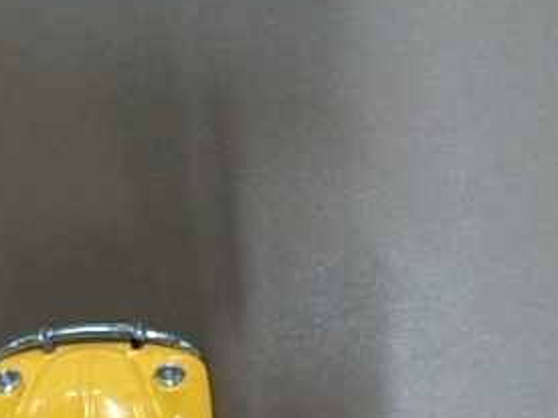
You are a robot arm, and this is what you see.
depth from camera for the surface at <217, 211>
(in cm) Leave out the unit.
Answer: 15.7
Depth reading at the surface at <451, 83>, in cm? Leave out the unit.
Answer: 16.0
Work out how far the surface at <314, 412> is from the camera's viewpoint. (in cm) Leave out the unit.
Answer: 16.0
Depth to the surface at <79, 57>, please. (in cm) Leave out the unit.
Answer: 15.3
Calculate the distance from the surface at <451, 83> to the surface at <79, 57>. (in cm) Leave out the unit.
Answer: 7.2
